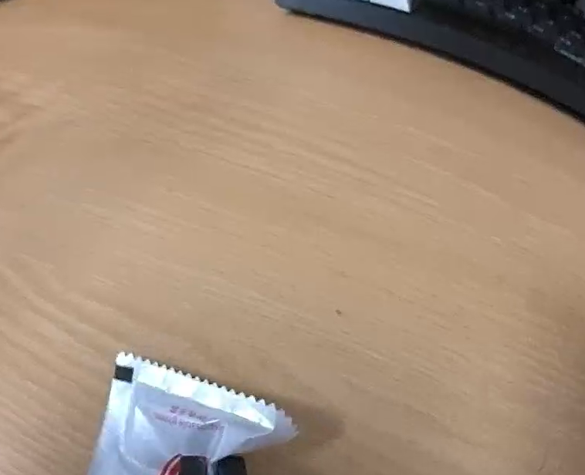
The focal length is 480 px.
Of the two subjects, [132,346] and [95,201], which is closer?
[132,346]

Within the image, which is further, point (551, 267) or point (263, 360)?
point (551, 267)

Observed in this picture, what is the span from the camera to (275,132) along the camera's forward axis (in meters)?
0.195

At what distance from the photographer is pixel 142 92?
0.675 feet

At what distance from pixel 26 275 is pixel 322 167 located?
0.117 meters

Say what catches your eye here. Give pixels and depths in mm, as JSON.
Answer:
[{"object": "white sachet", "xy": [159, 448], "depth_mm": 115}, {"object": "wooden desk", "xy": [282, 201], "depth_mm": 173}]

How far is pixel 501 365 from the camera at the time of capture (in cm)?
14.6

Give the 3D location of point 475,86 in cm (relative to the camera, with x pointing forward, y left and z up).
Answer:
(23.4, -9.9, 8.4)

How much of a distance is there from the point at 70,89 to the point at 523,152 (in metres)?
0.216

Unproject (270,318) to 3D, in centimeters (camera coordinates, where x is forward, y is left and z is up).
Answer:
(14.7, 0.7, -2.5)

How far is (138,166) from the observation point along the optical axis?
0.179 metres

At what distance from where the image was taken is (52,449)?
115mm

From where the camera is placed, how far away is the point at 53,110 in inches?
7.80

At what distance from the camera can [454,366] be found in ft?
0.471

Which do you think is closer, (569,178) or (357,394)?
(357,394)

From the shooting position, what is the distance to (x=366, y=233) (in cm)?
16.9

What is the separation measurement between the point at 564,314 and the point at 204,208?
0.141 metres

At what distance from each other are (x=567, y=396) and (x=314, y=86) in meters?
0.165
